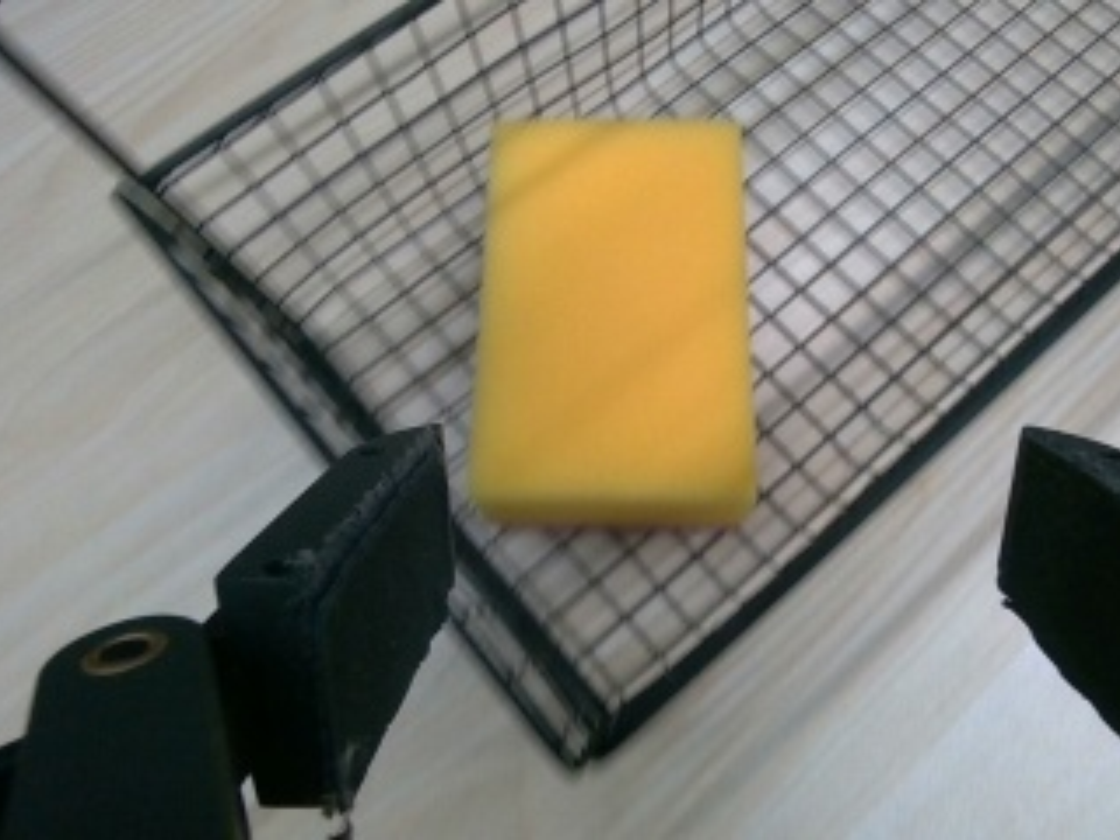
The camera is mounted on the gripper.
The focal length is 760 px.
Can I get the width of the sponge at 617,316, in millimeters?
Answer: 66 mm
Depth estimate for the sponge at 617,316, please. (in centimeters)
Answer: It's roughly 18.8 cm from the lens.
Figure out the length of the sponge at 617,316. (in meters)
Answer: around 0.109 m
